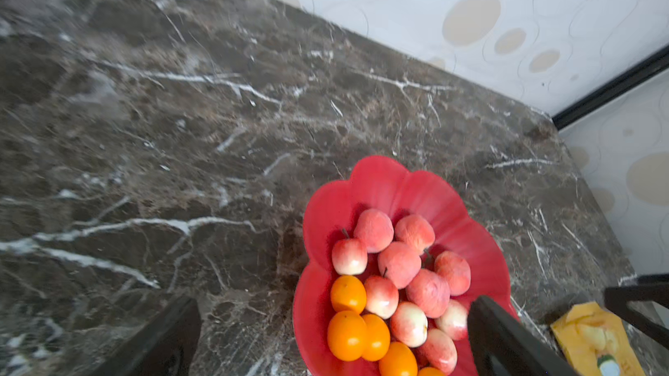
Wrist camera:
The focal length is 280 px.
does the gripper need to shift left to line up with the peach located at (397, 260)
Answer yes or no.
no
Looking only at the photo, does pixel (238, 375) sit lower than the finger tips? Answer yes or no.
yes
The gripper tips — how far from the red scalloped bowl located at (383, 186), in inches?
~10 inches
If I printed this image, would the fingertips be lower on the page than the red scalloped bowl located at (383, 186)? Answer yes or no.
yes
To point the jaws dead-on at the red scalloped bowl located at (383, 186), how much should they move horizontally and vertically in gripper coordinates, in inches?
2 inches right; 4 inches down
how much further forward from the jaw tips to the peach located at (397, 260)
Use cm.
~14 centimetres
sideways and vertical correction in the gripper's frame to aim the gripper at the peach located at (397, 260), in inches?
3 inches right; 5 inches down
